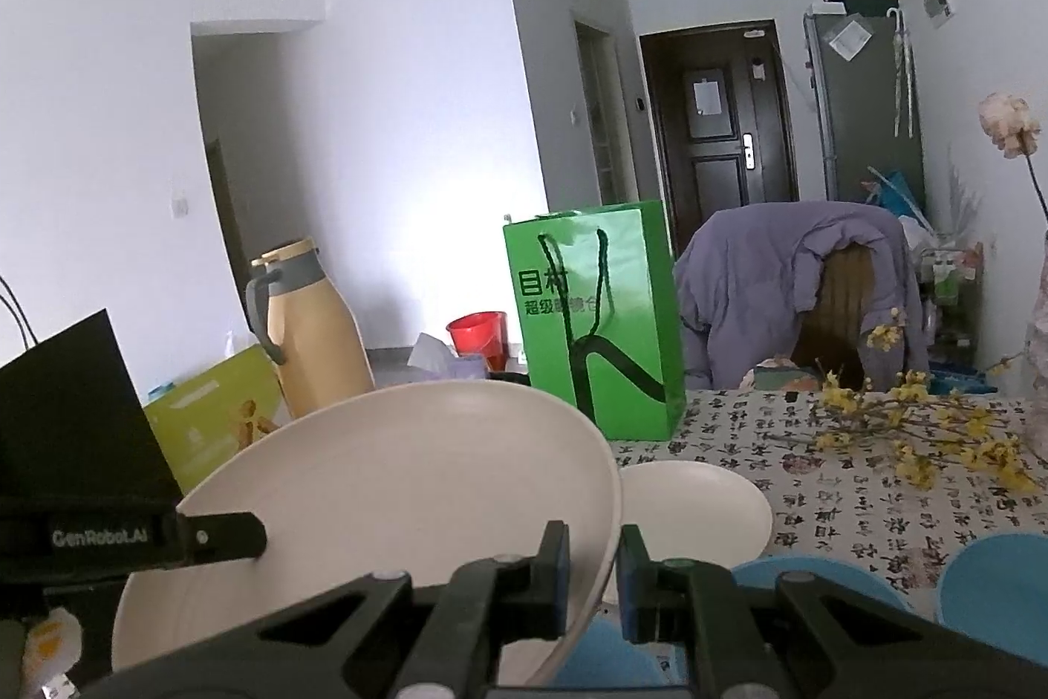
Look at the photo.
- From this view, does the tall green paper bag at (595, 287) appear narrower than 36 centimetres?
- yes
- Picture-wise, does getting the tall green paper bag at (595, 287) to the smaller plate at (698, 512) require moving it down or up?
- down
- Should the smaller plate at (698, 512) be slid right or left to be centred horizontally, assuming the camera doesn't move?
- left
